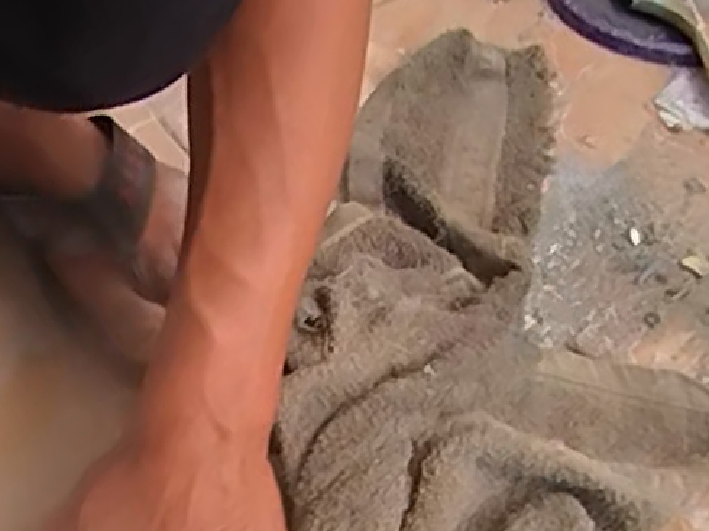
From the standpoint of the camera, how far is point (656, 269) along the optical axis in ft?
1.721

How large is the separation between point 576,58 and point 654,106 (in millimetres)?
72

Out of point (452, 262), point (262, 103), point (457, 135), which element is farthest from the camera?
point (457, 135)

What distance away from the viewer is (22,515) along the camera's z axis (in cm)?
42.1

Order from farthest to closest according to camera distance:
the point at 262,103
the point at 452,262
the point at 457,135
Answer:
the point at 457,135, the point at 452,262, the point at 262,103

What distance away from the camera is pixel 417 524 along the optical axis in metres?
0.380

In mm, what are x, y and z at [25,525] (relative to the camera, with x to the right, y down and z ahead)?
(-151, 120, 418)

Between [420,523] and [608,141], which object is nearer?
[420,523]

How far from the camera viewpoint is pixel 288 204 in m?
0.362

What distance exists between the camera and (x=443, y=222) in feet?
1.699

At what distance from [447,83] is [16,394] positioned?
35.2 cm

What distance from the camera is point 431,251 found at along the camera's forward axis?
491 mm

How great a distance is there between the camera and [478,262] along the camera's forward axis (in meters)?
0.497

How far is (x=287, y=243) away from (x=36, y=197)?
6.79 inches

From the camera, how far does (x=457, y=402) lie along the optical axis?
0.406m

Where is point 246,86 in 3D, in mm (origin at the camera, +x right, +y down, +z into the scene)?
(-42, -71, 355)

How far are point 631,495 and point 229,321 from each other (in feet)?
0.645

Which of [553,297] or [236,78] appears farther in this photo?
[553,297]

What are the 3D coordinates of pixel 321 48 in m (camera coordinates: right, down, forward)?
(-0.013, -0.087, 0.360)

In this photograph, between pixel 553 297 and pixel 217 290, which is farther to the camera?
pixel 553 297

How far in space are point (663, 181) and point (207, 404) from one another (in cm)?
36.3

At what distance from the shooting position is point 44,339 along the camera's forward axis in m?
0.483

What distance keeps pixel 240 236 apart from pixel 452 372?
12.4 centimetres
